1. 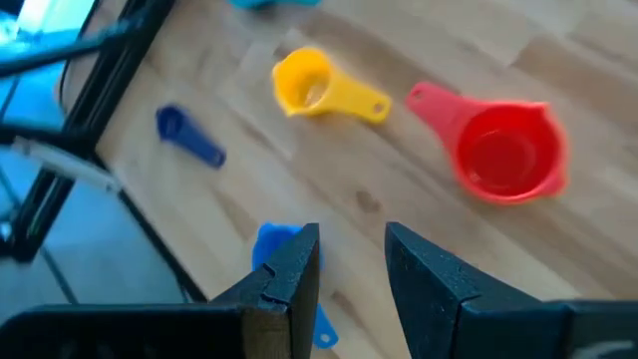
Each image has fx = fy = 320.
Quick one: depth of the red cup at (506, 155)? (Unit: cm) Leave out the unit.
30.6
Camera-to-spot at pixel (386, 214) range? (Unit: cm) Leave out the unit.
35.5
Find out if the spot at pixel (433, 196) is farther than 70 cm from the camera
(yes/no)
No
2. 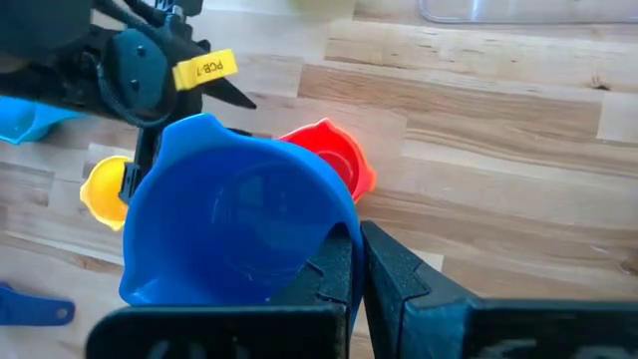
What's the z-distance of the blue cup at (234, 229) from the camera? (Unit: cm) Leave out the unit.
13.2
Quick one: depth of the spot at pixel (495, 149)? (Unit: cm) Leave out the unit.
30.8
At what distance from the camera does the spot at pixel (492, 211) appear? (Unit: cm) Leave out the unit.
30.5
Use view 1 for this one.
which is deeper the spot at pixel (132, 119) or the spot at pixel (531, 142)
spot at pixel (132, 119)
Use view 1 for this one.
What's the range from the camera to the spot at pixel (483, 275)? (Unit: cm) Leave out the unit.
7.0
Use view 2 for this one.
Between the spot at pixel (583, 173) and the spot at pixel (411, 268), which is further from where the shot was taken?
spot at pixel (583, 173)
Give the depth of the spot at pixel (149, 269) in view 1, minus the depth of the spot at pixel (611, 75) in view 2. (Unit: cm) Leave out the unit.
20.3
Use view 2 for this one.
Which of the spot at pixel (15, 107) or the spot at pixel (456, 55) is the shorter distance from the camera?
spot at pixel (456, 55)
